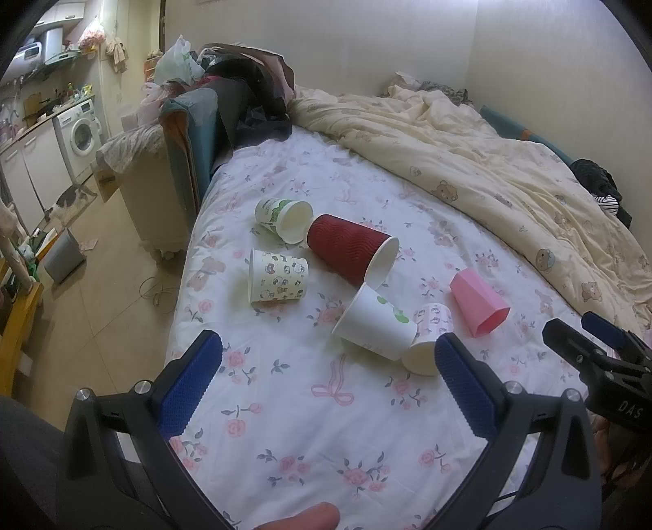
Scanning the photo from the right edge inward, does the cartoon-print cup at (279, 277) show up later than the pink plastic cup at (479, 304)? yes
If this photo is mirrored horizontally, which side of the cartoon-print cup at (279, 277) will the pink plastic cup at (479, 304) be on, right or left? left
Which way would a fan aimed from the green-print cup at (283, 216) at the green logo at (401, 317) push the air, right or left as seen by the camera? right
